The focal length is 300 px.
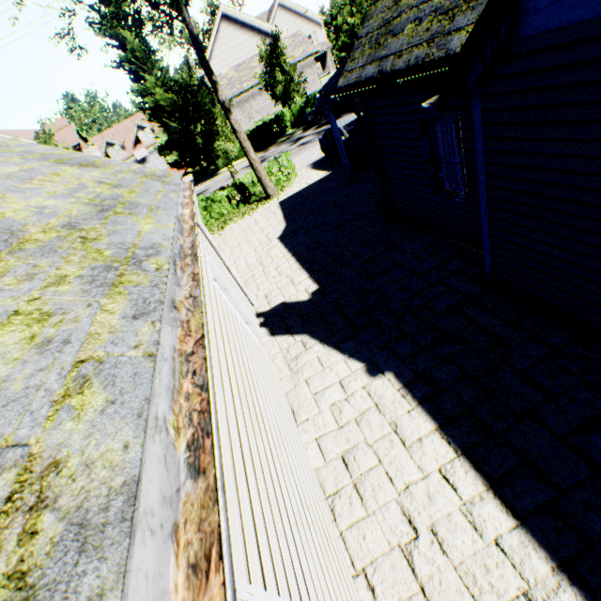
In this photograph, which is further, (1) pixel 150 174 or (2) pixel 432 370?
(1) pixel 150 174

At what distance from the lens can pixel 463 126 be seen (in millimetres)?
4902

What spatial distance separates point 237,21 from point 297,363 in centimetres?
4327

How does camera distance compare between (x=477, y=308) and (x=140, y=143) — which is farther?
(x=140, y=143)

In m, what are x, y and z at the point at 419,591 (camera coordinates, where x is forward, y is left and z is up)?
(2.92, -1.15, -2.82)

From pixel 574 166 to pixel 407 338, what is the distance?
3.10 meters

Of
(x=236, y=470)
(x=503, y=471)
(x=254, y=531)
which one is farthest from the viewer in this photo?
(x=503, y=471)

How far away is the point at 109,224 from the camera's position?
2768mm

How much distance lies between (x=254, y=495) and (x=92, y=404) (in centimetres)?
151

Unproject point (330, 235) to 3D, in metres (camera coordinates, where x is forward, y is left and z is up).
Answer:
(9.45, -0.93, 2.05)

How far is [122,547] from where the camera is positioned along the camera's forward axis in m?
0.72

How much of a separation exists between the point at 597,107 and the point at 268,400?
15.0 ft

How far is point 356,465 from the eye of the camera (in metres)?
4.02

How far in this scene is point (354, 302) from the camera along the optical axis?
6.53 m

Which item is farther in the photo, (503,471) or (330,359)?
(330,359)

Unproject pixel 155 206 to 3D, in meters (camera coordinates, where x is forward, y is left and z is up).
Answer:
(3.81, 1.84, 1.20)

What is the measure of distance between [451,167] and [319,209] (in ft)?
19.2

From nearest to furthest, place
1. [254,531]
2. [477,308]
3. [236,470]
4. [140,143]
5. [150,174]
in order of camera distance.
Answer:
[254,531], [236,470], [477,308], [150,174], [140,143]

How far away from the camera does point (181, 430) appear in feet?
4.05

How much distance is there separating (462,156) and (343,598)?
6235 millimetres

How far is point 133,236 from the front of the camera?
2.65 meters

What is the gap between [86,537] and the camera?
72 centimetres

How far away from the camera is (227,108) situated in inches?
522
